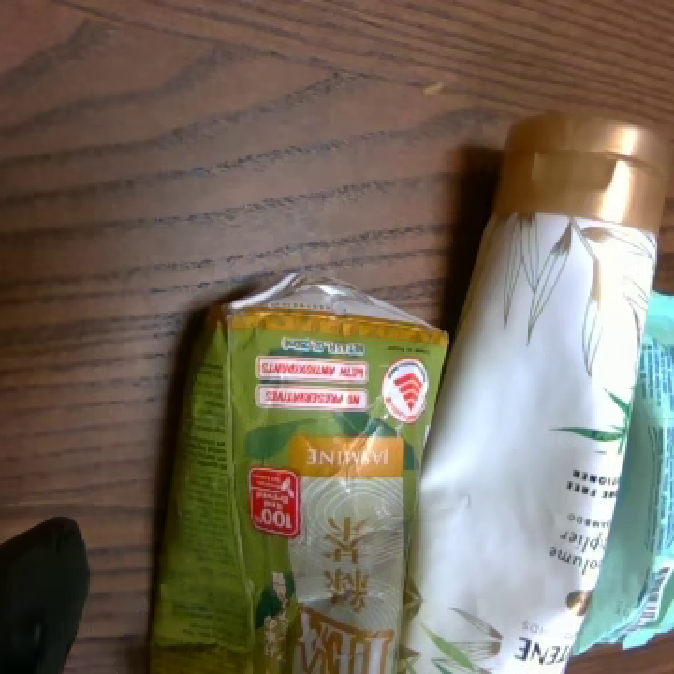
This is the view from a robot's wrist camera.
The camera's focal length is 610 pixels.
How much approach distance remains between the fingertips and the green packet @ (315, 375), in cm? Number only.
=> 4.5
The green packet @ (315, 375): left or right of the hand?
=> left
